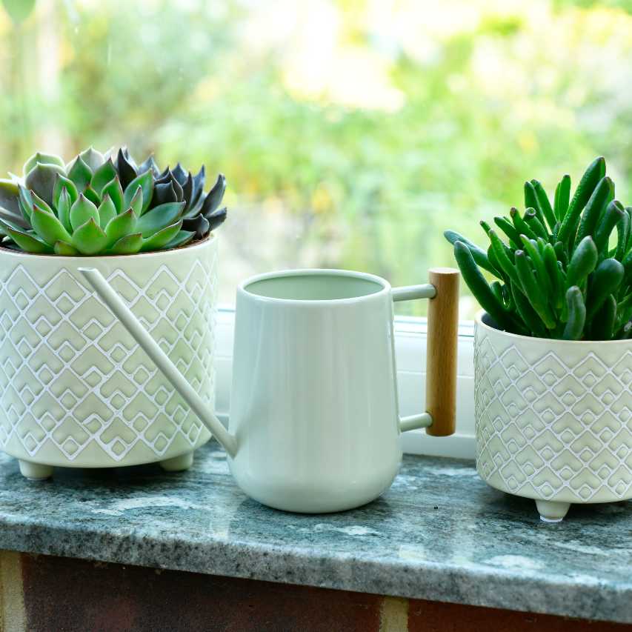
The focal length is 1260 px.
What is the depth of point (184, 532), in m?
0.762
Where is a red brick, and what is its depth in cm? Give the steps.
Location: (179, 600)
Endpoints: (25, 591), (378, 615)
Apparent span = sqrt((378 - 25)**2 + (615 - 591)**2) = 354 px
Physical span ~ 22.1 cm
Depth = focal length * physical span / apparent span = 1260 * 22.1 / 354 = 78.7 cm
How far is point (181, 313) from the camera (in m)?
0.810
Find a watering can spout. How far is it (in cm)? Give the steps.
Location: (160, 358)
Endpoints: (84, 267), (235, 453)
Apparent span = sqrt((235 - 84)**2 + (453 - 267)**2) = 240 px
Physical span ~ 14.4 cm
Depth = focal length * physical span / apparent span = 1260 * 14.4 / 240 = 75.6 cm
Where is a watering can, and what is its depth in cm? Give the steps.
Location: (318, 384)
Endpoints: (175, 390), (454, 375)
Apparent span = sqrt((454 - 175)**2 + (390 - 375)**2) = 279 px
Physical span ~ 16.9 cm
Depth = focal length * physical span / apparent span = 1260 * 16.9 / 279 = 76.3 cm
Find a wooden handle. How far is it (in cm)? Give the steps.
Location: (442, 352)
Endpoints: (441, 435), (444, 267)
Apparent span = sqrt((444 - 441)**2 + (435 - 267)**2) = 168 px
Physical span ~ 10.9 cm
Depth = focal length * physical span / apparent span = 1260 * 10.9 / 168 = 81.8 cm
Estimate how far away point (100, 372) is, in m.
0.788
